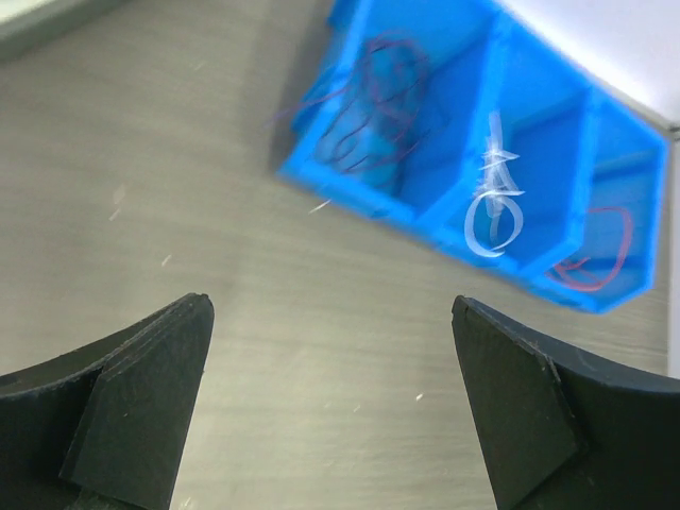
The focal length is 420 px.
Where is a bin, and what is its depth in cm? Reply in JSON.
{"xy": [352, 196], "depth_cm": 39.6}
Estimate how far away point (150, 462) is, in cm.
10.1
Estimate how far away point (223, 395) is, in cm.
37.6
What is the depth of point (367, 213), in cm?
42.6
